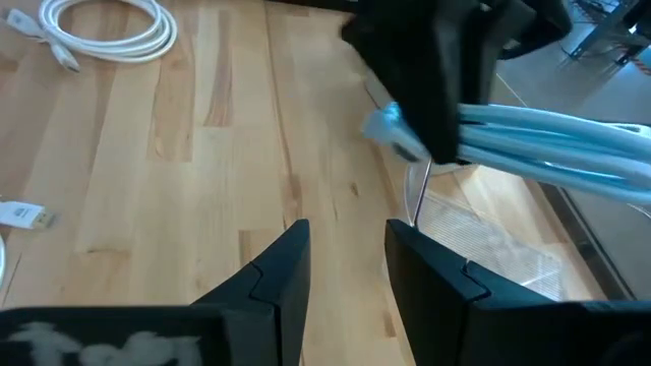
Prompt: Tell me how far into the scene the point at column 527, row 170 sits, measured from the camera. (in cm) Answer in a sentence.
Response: The depth of the point at column 527, row 170 is 13.1cm.

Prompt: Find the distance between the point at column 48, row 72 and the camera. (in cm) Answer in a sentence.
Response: The point at column 48, row 72 appears at a camera distance of 35.4cm.

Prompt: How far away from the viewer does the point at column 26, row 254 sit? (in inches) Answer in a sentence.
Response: The distance from the camera to the point at column 26, row 254 is 10.0in.

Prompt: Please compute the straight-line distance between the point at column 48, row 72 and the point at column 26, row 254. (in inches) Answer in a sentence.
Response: The point at column 48, row 72 and the point at column 26, row 254 sit about 8.3in from each other.

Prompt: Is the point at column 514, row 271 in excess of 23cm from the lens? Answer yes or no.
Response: yes

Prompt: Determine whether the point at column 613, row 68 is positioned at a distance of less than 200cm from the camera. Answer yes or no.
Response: no

